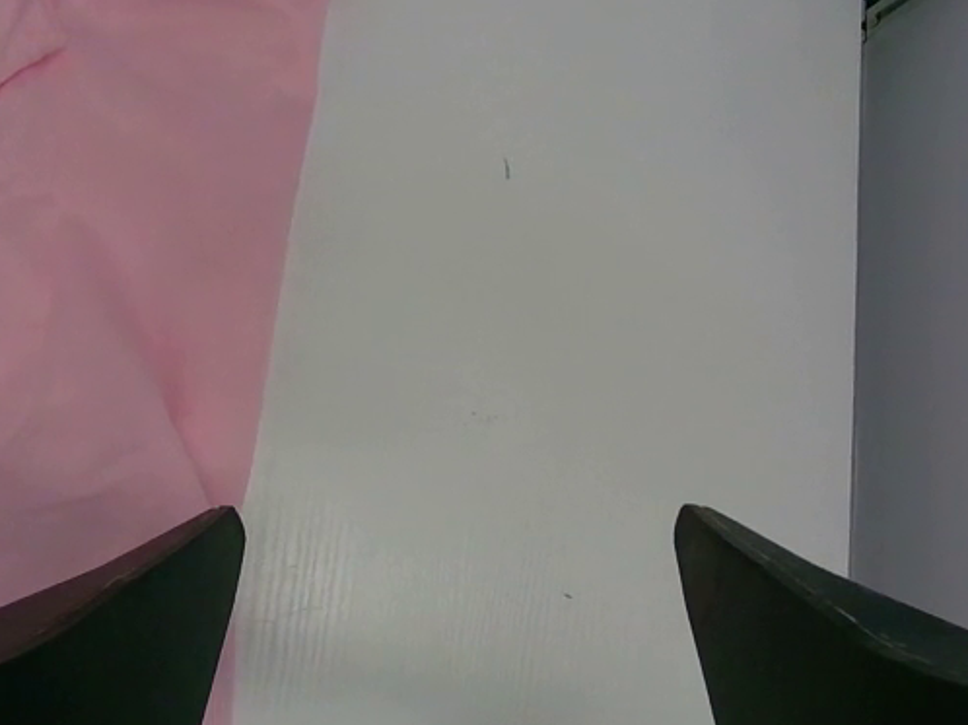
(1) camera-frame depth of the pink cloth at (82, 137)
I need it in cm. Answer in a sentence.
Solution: The pink cloth at (82, 137) lies at roughly 32.2 centimeters from the camera.
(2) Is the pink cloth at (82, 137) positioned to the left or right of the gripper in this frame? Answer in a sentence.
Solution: Relative to the end effector, the pink cloth at (82, 137) falls on the left.
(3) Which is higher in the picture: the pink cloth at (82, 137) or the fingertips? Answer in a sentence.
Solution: In the picture, the pink cloth at (82, 137) appears higher than the fingertips.
